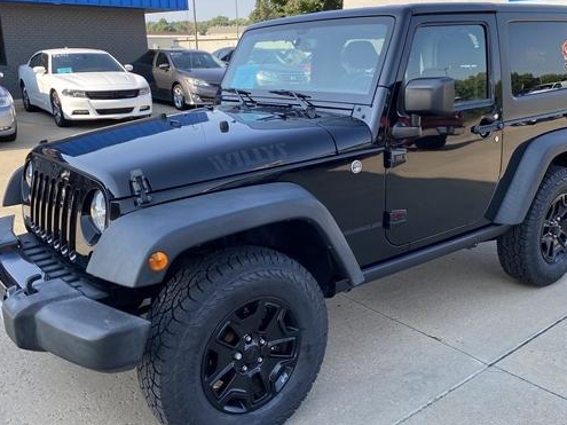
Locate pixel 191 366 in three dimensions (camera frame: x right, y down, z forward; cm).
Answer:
(-34, 58, 218)

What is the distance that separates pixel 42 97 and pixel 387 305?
10.4 meters

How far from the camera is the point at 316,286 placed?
2.51 metres

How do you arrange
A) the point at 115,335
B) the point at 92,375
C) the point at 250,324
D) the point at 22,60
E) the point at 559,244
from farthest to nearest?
the point at 22,60, the point at 559,244, the point at 92,375, the point at 250,324, the point at 115,335

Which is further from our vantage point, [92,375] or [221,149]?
[92,375]

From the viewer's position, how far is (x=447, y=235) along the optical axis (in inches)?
128

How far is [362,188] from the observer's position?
2756 mm

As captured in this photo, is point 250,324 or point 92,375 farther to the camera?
point 92,375

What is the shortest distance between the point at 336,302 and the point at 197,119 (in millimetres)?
1526

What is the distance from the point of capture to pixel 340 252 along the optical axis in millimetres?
2536

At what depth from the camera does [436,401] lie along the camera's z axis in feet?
8.81

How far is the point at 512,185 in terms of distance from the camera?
345 cm

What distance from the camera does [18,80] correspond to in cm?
1475

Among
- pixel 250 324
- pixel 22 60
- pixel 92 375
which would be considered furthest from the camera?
pixel 22 60

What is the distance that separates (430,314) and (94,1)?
15633 mm

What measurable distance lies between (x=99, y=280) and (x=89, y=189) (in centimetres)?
37

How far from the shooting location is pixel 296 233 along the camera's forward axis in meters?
2.67

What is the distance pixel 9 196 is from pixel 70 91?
8.00 metres

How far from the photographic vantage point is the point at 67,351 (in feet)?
6.68

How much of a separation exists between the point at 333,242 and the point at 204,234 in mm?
650

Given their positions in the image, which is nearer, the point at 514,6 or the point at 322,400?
the point at 322,400

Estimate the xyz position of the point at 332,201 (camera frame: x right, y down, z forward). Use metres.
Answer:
(0.23, -0.05, 2.66)

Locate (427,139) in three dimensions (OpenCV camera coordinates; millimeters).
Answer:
(760, -386, 2964)
